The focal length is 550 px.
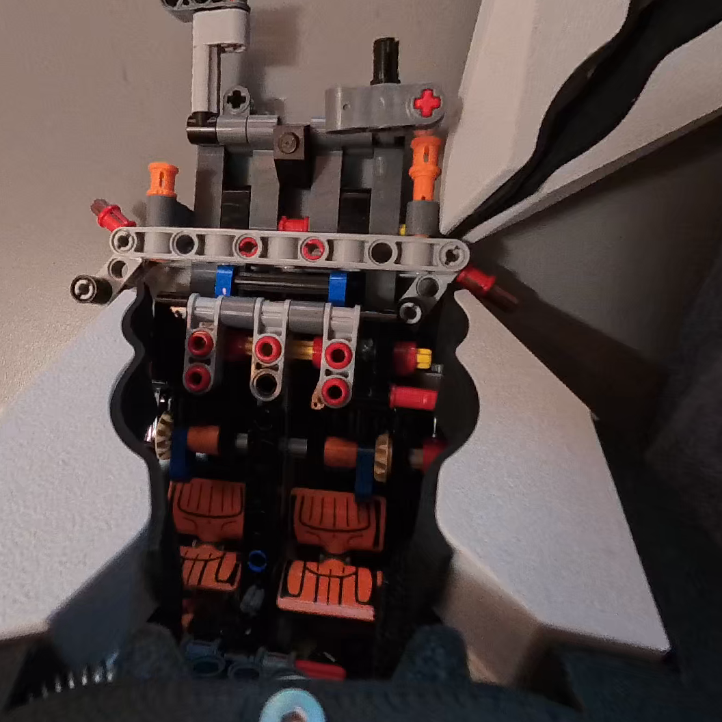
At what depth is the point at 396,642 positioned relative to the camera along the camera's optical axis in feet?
0.41

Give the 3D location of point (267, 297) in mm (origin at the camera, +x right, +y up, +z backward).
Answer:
(-25, 16, -138)

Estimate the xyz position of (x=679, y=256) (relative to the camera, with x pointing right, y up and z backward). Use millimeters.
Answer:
(82, 28, -156)

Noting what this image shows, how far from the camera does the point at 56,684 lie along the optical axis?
0.06 meters

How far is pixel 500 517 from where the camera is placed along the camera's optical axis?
7.6 cm

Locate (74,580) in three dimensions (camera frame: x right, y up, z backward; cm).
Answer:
(-3.4, -2.6, -6.2)

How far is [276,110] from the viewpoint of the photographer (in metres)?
0.15

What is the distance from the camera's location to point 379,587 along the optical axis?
130mm

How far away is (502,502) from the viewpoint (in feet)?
0.26

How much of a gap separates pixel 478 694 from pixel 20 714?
0.04 meters

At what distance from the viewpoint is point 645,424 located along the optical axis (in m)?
0.16

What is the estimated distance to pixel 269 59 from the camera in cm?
15.4

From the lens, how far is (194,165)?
0.16m
